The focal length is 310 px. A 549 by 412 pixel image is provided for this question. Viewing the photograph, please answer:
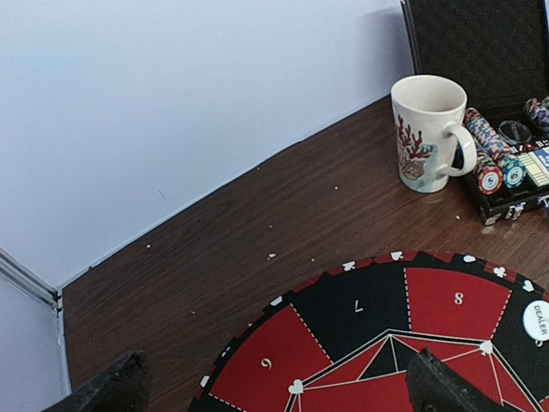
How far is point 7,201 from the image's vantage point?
14.41 inches

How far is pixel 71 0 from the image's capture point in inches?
10.64

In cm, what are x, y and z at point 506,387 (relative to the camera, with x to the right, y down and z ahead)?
(23.0, 17.8, 21.7)

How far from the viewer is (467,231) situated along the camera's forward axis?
13.62 inches

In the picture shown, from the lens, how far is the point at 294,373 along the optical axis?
0.297 m

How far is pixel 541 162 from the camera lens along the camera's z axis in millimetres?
342

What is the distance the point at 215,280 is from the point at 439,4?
1.739 feet

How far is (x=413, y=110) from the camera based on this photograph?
0.310 m

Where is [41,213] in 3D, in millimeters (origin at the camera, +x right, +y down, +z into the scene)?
(-372, 9, 409)

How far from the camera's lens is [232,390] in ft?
0.981

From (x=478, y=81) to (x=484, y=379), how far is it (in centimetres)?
45.2

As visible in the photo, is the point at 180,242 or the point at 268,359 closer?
the point at 268,359

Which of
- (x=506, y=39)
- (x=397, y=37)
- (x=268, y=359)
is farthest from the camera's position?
(x=397, y=37)

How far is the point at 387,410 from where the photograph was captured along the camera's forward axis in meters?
0.245

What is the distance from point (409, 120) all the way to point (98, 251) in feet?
1.721

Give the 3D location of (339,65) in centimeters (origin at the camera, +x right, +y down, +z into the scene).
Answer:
(11.4, -24.7, 50.7)

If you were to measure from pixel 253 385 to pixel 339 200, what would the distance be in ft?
0.874

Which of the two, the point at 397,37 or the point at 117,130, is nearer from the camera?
the point at 117,130

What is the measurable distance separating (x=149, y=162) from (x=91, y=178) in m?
0.096

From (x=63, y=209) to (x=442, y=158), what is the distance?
554mm

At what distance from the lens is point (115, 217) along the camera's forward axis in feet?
1.572

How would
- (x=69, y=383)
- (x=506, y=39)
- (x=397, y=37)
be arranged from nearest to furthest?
(x=69, y=383) → (x=506, y=39) → (x=397, y=37)

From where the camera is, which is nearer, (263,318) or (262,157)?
(263,318)
